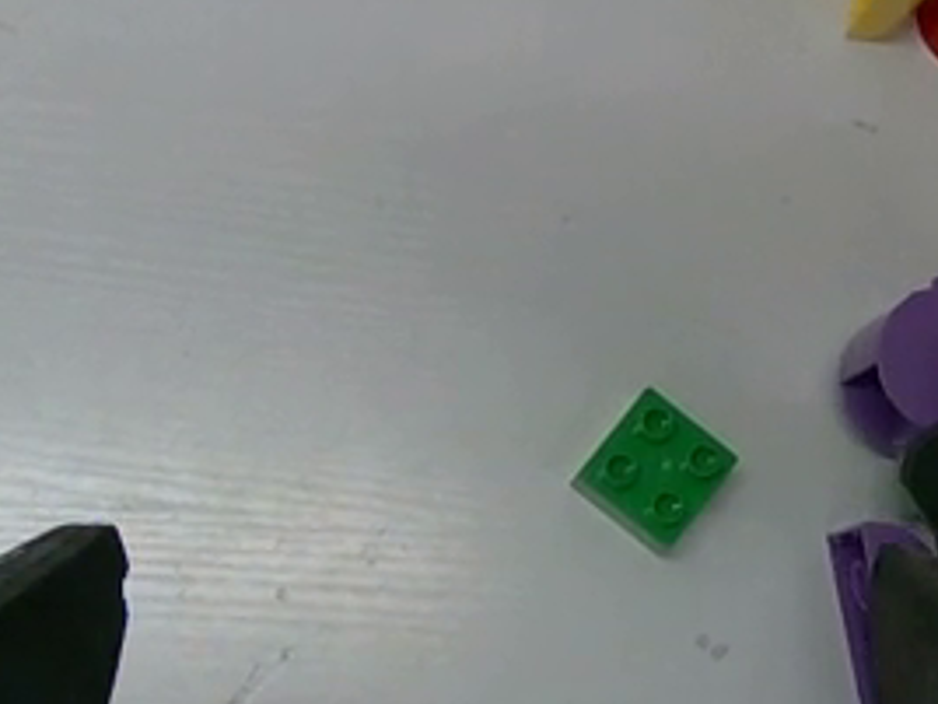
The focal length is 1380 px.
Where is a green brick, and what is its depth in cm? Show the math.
Pixel: (656, 474)
Opposite edges: (617, 521), (695, 422)
Size in the image = √((695 − 617)² + (521 − 422)²) = 126 px
Real size ≈ 3.4 cm
Distance from the camera = focal length × real size / size in the image = 1380 × 3.4 / 126 = 37.2 cm
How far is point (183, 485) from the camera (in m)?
0.373
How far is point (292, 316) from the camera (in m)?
0.384
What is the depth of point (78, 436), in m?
0.372
